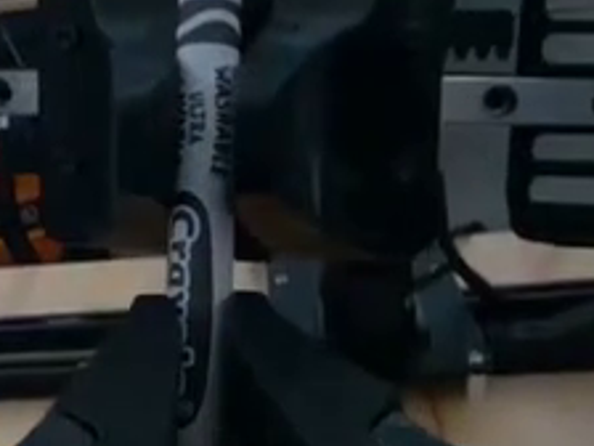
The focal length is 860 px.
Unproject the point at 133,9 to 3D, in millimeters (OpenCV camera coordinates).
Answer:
(-28, -37, 146)

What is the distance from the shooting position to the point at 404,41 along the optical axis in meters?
0.158

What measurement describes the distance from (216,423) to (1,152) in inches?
4.20

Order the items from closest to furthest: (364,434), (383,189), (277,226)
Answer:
(364,434) → (277,226) → (383,189)

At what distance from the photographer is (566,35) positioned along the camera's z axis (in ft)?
0.611

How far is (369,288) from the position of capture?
52.6 cm

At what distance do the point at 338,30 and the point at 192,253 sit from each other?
0.193ft

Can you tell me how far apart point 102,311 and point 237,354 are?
1.699ft

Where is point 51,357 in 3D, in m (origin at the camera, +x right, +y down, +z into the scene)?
(-0.163, 0.089, 0.554)

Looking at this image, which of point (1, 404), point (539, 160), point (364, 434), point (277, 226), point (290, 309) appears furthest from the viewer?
point (290, 309)

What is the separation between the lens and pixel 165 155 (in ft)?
0.352

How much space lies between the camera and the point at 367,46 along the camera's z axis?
0.157 meters

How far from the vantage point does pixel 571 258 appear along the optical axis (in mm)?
647

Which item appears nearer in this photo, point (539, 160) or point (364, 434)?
point (364, 434)

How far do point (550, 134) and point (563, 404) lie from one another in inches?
14.34

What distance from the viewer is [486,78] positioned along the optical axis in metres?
0.180

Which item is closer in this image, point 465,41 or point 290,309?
point 465,41

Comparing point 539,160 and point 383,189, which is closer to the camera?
point 383,189

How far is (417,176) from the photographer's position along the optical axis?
163 mm

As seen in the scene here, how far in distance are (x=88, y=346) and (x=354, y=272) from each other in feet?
0.600

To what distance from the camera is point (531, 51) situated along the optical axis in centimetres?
18.7

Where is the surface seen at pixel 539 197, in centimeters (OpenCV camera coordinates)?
(4.9, -0.5, 18.9)

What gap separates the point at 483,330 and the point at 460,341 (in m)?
0.022
